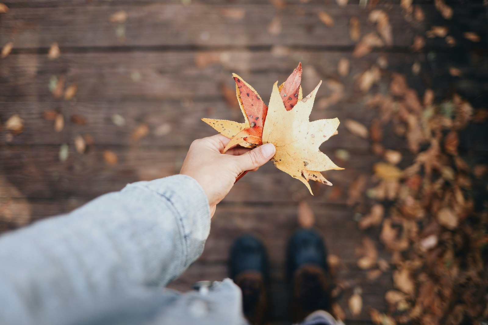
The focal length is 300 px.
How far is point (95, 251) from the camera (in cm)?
34.8
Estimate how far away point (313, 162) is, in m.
0.467
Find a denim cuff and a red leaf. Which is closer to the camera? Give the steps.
Denim cuff: pixel (186, 211), depth: about 42.6 cm
Red leaf: pixel (252, 111), depth: about 47.9 cm
Comparison: 42.6 < 47.9
Closer: denim cuff
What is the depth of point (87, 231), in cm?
36.1
